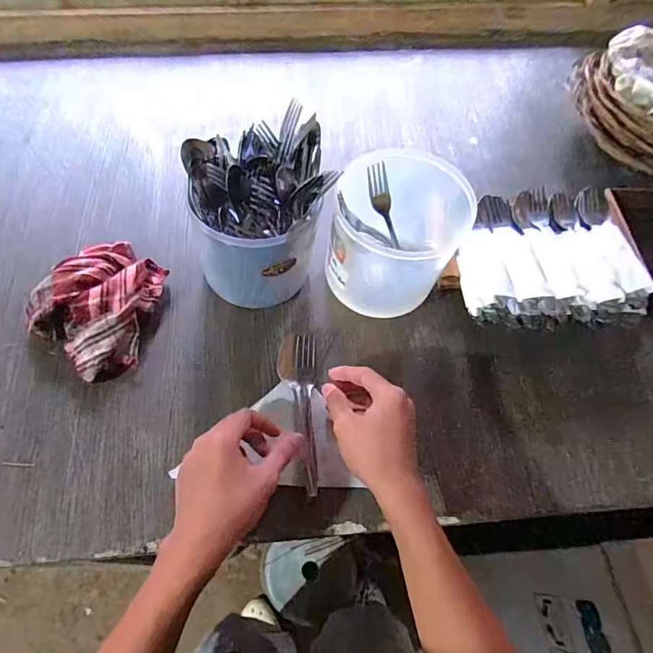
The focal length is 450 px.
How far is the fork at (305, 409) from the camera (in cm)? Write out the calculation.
Endpoints: (306, 334), (308, 496)
Real size ~ 17.6 cm
Apparent size = sqrt((308 - 306)**2 + (496 - 334)**2) = 162 px
Distance from the camera = focal length * real size / apparent size = 450 * 17.6 / 162 = 48.9 cm
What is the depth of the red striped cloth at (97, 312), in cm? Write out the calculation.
Endpoints: (169, 271), (77, 374)
Real size ~ 16.1 cm
Apparent size = sqrt((169 - 77)**2 + (374 - 271)**2) = 138 px
Distance from the camera = focal length * real size / apparent size = 450 * 16.1 / 138 = 52.5 cm
